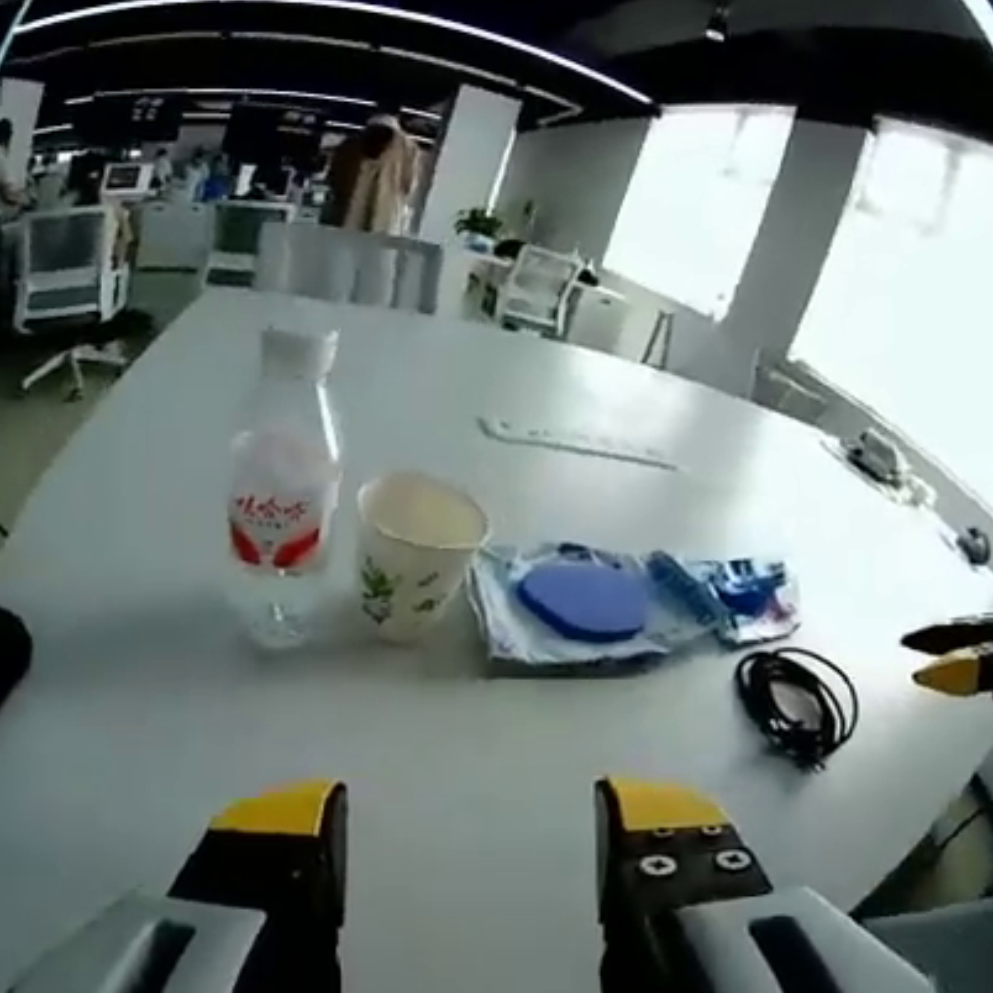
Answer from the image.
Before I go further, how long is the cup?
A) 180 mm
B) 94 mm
B)
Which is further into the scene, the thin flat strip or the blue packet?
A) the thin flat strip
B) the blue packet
A)
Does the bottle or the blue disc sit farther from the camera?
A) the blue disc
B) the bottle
A)
